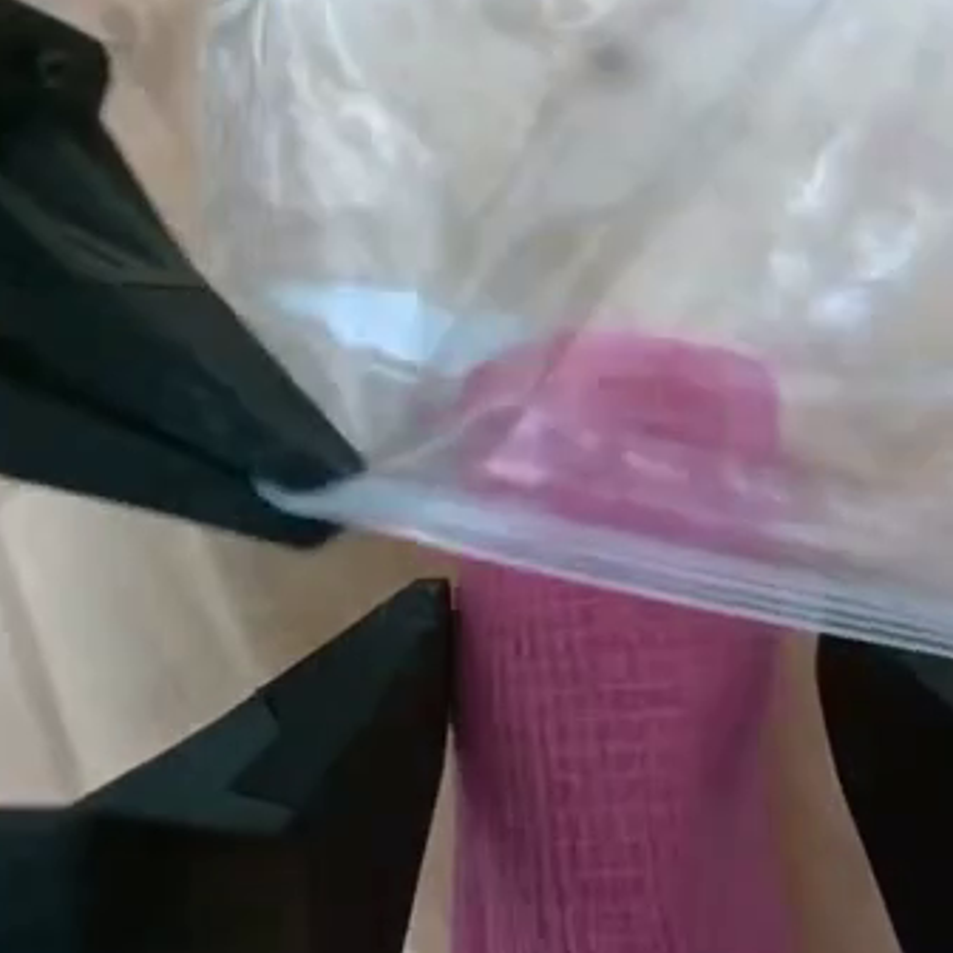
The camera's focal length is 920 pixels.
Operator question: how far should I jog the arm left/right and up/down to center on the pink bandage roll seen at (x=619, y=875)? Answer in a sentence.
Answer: Relative to where the gripper currently aims, the pink bandage roll seen at (x=619, y=875) lies 0.4 cm left and 2.1 cm down.
